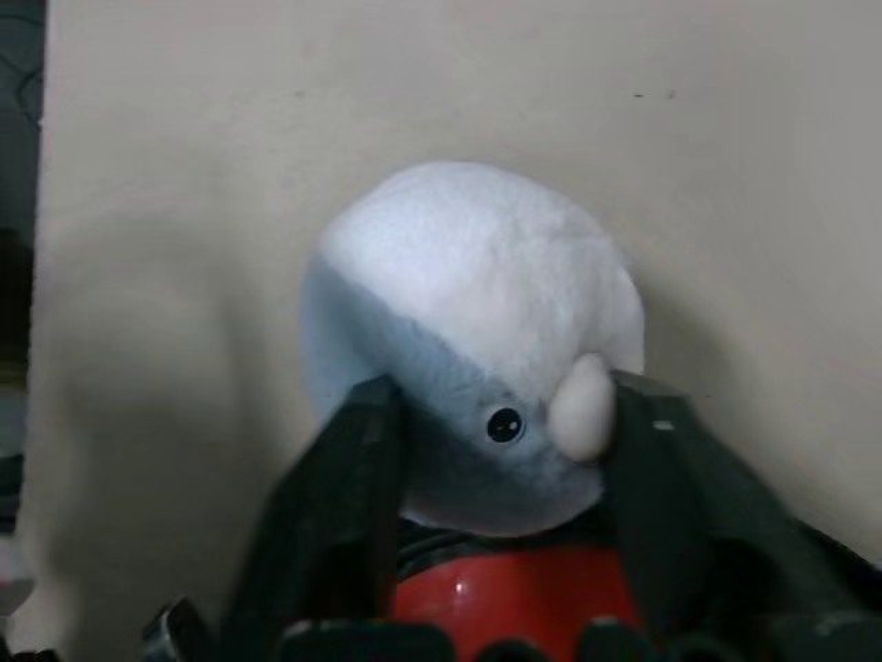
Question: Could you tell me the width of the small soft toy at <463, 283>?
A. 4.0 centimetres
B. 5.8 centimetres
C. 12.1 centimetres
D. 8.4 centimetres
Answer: B

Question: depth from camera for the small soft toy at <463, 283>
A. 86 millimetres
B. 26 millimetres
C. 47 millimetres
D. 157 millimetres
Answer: A

